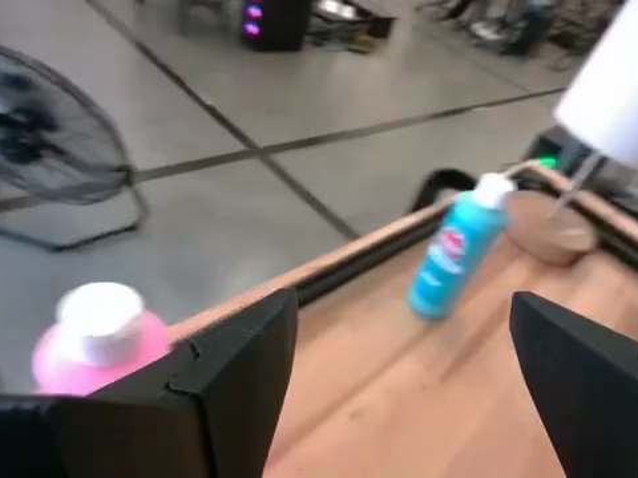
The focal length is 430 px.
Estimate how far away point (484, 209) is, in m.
0.380
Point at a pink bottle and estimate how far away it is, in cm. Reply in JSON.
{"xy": [105, 339], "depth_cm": 16.6}
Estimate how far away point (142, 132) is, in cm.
202.6
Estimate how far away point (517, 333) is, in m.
0.104
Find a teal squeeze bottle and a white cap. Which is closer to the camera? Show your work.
Teal squeeze bottle: pixel (477, 218), depth ~ 37.9 cm
White cap: pixel (101, 307), depth ~ 17.0 cm
Compare the depths: 17.0 < 37.9
Closer to the camera: white cap
